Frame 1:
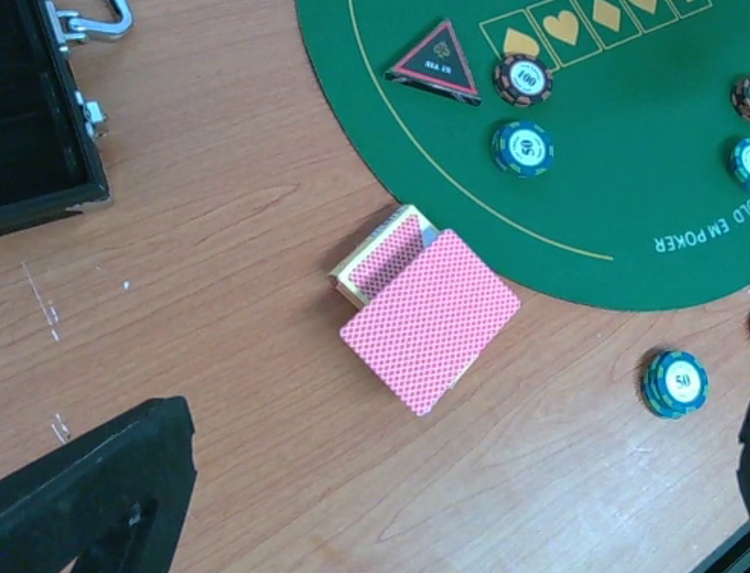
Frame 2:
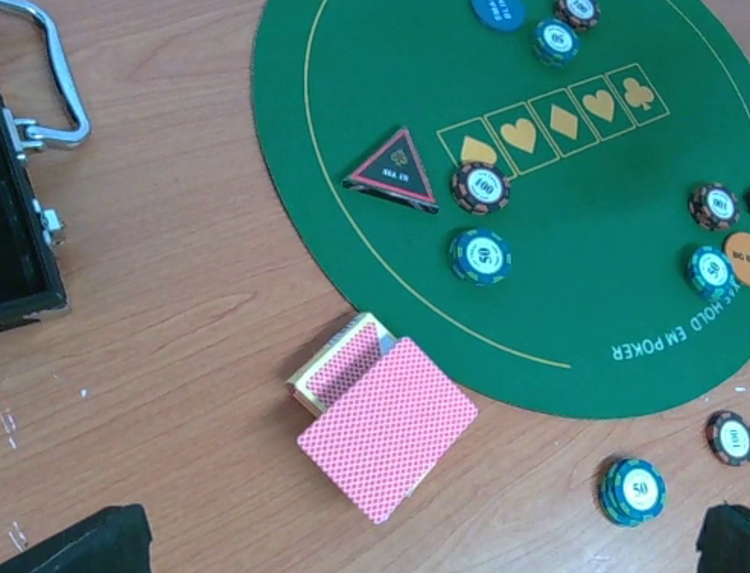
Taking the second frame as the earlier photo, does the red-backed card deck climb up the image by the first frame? Yes.
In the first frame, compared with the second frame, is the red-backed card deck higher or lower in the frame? Higher.
